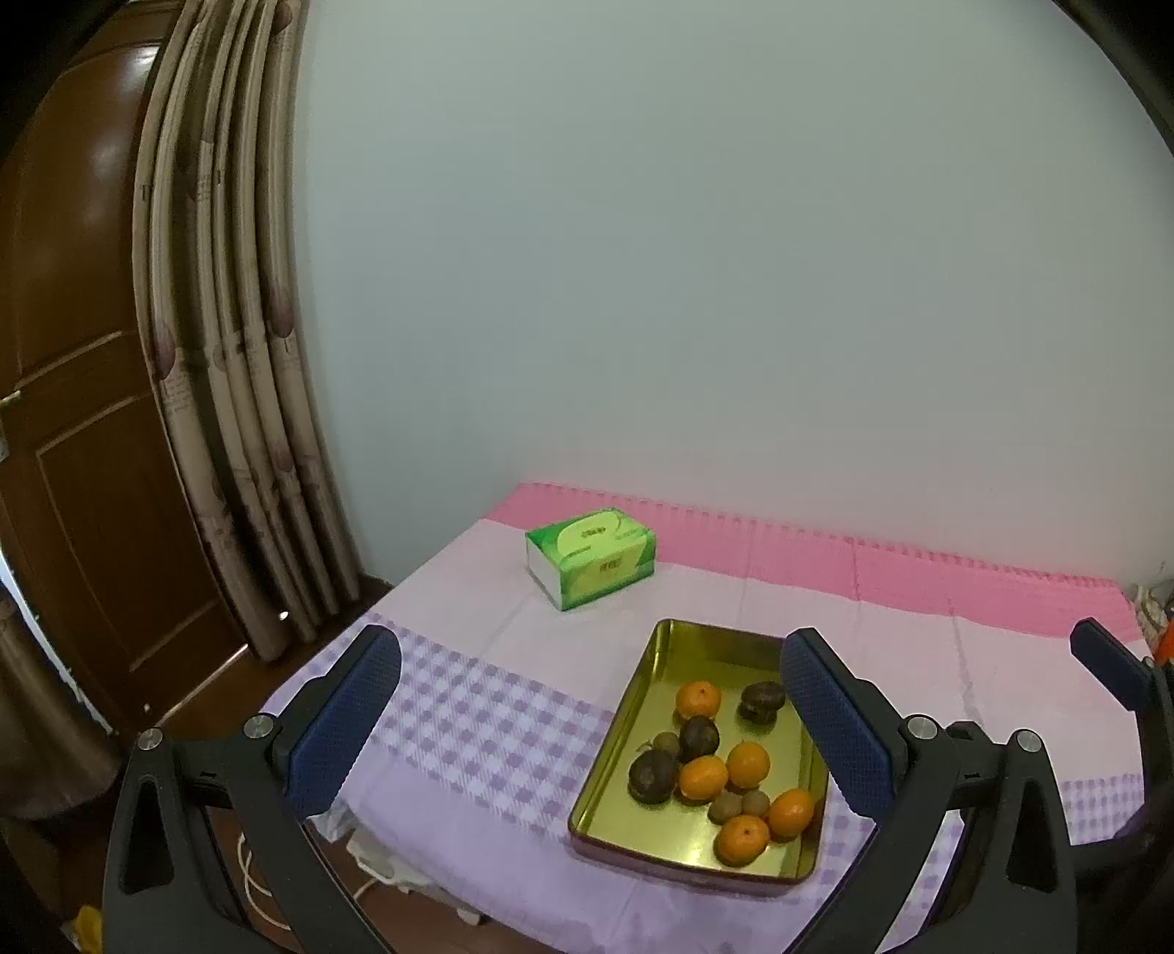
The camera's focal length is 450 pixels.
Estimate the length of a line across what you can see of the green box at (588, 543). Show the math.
Actual span ≈ 11.4 cm
Opposite edges: (580, 516), (604, 594)
Span in the image = √((604 − 580)² + (594 − 516)²) = 82 px
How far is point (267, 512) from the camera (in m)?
1.06
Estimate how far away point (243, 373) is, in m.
0.92
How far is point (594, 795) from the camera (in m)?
0.33
